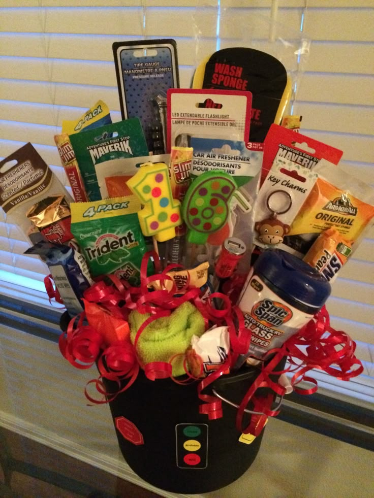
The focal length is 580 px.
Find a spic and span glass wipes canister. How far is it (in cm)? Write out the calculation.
Pixel: (280, 300)
Edge pixels: (248, 362), (300, 259)
Size in the image = √((300 - 248)² + (362 - 259)²) = 115 px
Actual size ≈ 16.1 cm
Distance from the camera = focal length · actual size / size in the image = 580 · 16.1 / 115 = 81.2 cm
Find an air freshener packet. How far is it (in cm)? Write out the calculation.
Pixel: (242, 176)
Edge pixels: (220, 139), (247, 267)
Size in the image = √((247 - 220)² + (267 - 139)²) = 131 px
Actual size ≈ 20.4 cm
Distance from the camera = focal length · actual size / size in the image = 580 · 20.4 / 131 = 90.3 cm
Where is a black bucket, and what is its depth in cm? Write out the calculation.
Pixel: (184, 431)
Edge pixels: (112, 416), (258, 446)
Size in the image = √((258 - 112)² + (446 - 416)²) = 149 px
Actual size ≈ 23.9 cm
Distance from the camera = focal length · actual size / size in the image = 580 · 23.9 / 149 = 93.0 cm
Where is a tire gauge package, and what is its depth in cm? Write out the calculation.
Pixel: (147, 84)
Edge pixels: (142, 40), (154, 153)
Size in the image = √((154 - 142)² + (153 - 40)²) = 114 px
Actual size ≈ 18.7 cm
Distance from the camera = focal length · actual size / size in the image = 580 · 18.7 / 114 = 95.1 cm
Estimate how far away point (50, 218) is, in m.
0.92
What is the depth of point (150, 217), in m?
0.85
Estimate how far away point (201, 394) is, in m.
0.85
